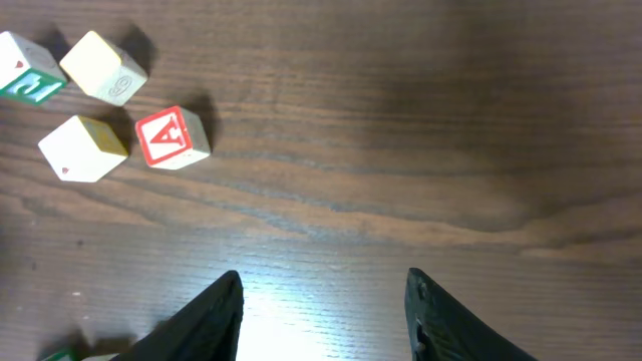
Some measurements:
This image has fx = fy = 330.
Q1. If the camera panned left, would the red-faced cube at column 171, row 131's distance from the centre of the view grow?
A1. no

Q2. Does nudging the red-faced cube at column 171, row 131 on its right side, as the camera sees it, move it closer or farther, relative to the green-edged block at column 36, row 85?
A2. closer

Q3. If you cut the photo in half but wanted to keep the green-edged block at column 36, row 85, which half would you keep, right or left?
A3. left

